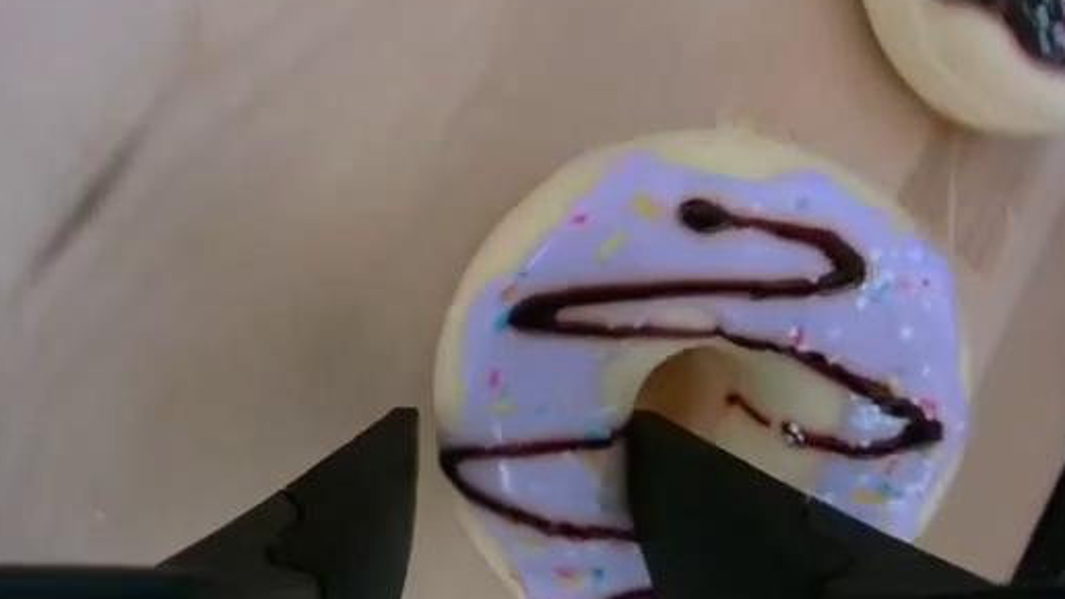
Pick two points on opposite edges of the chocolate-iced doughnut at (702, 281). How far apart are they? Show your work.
Real size ≈ 7.6 cm
Opposite edges: (454, 482), (939, 258)
Size in the image = sqrt((939 - 454)^2 + (482 - 258)^2) = 534 px
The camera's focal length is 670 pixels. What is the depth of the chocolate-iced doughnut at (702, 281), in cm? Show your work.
Depth = focal length * real size / size in the image = 670 * 7.6 / 534 = 9.5 cm
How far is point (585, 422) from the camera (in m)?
0.092
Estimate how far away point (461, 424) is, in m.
0.092
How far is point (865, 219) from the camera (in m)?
0.090
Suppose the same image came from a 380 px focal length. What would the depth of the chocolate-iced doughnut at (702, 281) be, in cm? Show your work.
Depth = focal length * real size / size in the image = 380 * 7.6 / 534 = 5.4 cm
